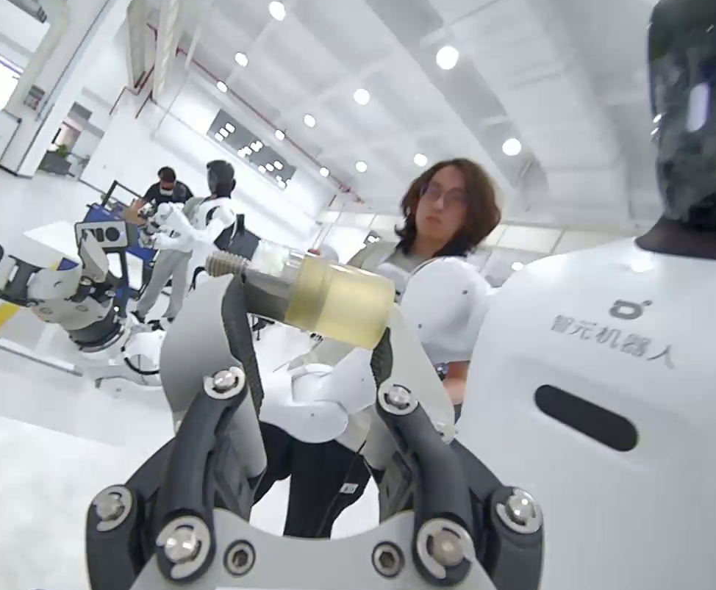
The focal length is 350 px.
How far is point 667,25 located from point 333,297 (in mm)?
408

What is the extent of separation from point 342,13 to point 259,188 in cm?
323.6

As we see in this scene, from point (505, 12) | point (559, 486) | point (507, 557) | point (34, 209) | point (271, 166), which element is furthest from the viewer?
point (271, 166)

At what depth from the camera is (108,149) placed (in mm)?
5597

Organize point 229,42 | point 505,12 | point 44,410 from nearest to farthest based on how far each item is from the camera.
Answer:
point 44,410 → point 505,12 → point 229,42

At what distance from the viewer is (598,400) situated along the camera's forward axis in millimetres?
249

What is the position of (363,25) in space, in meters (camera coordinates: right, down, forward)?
(0.071, -3.322, 4.409)

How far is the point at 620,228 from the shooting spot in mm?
5267

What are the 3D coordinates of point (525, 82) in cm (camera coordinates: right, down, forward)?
(183.1, -232.2, 408.5)

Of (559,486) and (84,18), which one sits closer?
(559,486)

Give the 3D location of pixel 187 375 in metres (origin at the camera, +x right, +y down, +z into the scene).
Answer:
(-0.047, 0.022, 0.091)

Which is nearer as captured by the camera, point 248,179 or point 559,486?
point 559,486

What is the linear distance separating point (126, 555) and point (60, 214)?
5647 mm

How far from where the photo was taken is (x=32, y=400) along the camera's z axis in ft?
4.41

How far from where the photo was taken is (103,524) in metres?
0.06

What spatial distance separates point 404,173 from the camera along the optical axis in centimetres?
674.5

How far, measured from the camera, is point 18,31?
12.643ft

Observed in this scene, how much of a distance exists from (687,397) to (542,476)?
4.24 inches

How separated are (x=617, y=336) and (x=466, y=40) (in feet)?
15.49

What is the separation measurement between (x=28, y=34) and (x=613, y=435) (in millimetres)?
6774

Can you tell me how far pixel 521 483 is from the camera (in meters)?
0.28

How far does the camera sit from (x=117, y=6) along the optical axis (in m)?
4.32

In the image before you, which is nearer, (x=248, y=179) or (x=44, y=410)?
(x=44, y=410)
